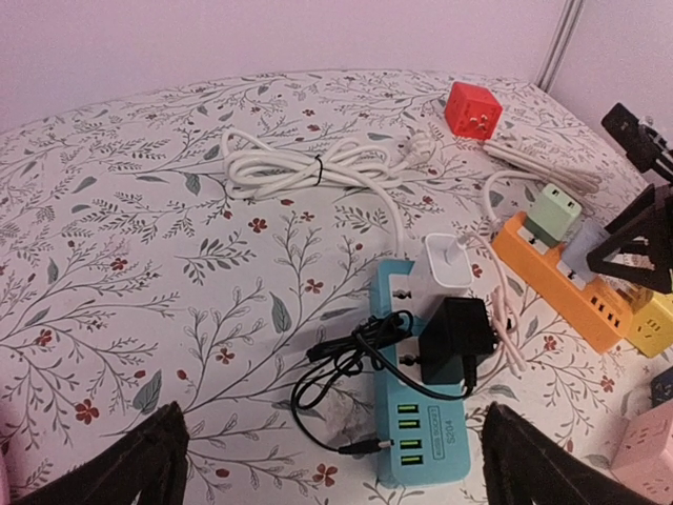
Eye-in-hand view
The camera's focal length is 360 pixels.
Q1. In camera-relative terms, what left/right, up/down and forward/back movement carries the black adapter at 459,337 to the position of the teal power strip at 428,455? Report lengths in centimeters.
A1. left by 1.1, down by 7.1 and forward by 0.2

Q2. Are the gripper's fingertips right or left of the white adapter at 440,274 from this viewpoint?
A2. left

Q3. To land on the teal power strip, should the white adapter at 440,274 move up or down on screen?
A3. down

